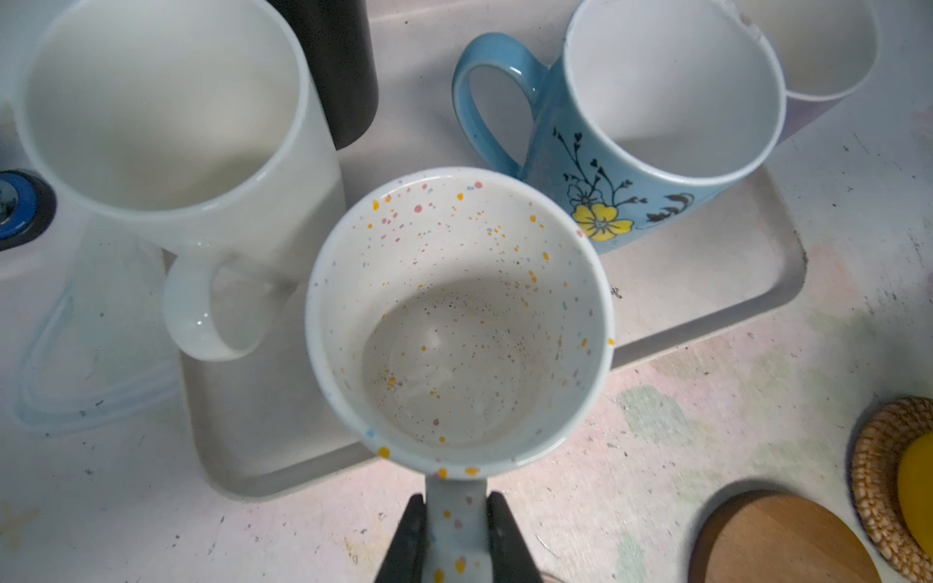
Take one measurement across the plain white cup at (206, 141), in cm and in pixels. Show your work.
True size: about 6.9 cm
Edge pixels: (112, 217), (305, 63)
Size in the image = sqrt((305 - 112)^2 + (217 - 63)^2) = 247 px
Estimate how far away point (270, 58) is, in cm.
12.0
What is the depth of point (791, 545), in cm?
18.6
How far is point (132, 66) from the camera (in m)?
0.114
